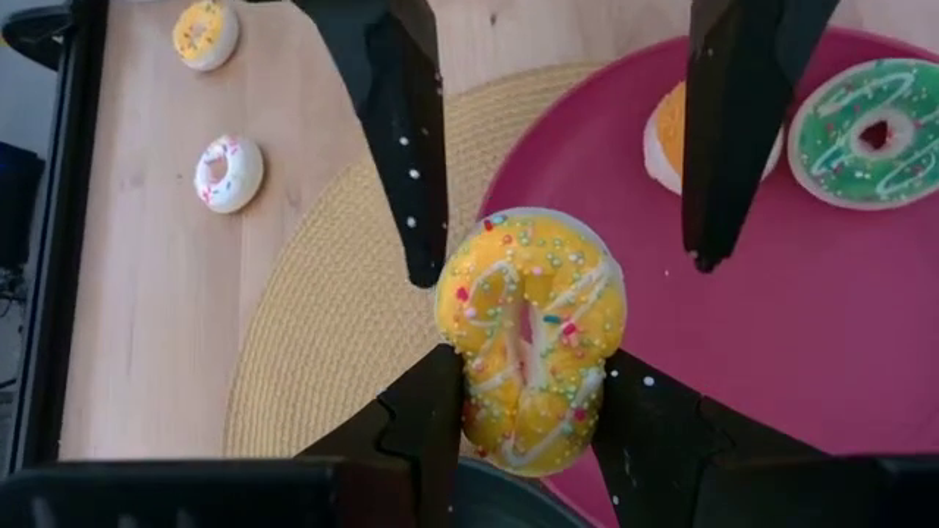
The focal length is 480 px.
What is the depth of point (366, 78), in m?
0.091
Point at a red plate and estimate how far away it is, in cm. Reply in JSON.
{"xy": [822, 323], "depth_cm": 16.9}
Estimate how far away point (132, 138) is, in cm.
35.4
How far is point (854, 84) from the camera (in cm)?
15.8
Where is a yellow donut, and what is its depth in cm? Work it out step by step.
Pixel: (534, 341)
Edges: (485, 458), (561, 212)
Size in pixels = sqrt((561 - 485)^2 + (458 - 212)^2) = 257 px
True size ≈ 4.9 cm
Depth = focal length * true size / size in pixels = 480 * 4.9 / 257 = 9.2 cm
